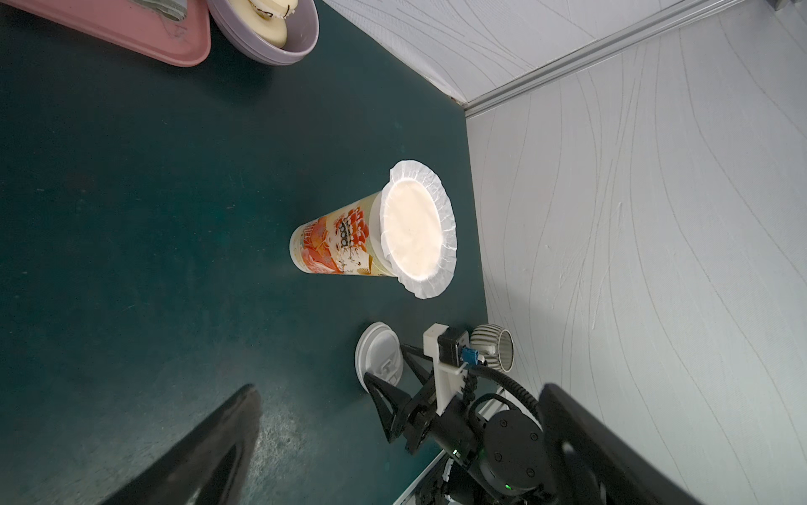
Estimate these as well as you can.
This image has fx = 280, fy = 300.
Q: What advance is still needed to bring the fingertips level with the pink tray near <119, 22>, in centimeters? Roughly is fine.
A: I'd say 23 centimeters.
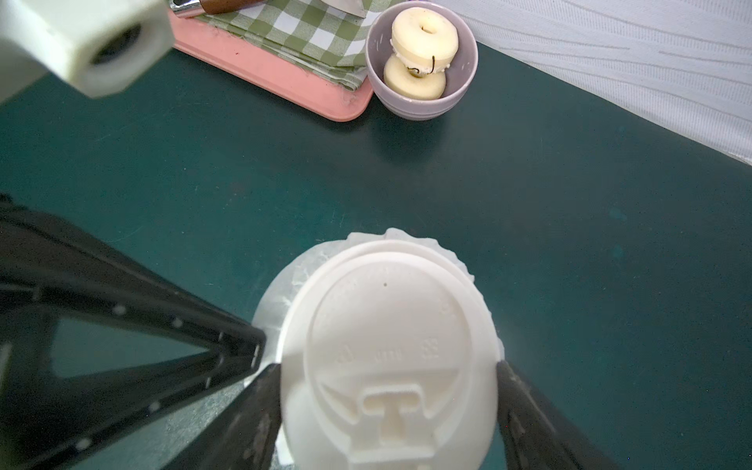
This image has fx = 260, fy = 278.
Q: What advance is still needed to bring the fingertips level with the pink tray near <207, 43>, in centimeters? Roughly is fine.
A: I'd say 34 centimeters.
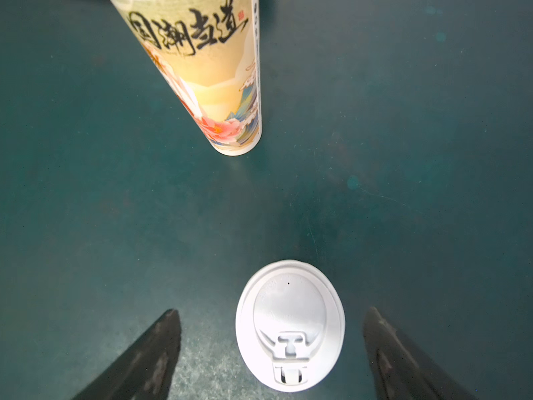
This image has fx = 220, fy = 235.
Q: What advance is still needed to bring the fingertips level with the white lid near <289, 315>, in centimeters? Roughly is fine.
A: I'd say 6 centimeters.
